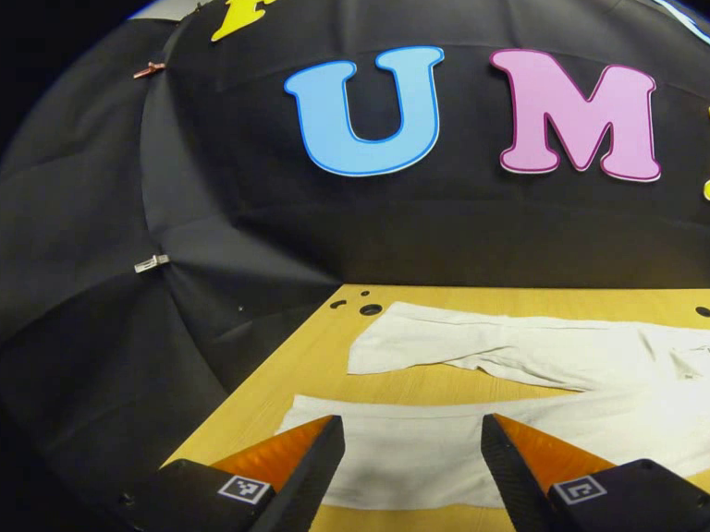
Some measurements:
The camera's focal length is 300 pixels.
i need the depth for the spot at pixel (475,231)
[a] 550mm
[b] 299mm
[a]

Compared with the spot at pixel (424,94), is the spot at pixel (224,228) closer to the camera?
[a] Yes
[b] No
[b]

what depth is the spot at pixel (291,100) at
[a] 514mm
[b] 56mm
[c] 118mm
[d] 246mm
[a]

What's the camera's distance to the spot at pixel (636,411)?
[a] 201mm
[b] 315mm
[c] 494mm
[a]

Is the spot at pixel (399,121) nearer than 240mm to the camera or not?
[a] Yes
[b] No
[b]

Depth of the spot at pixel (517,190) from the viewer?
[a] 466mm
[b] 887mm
[a]

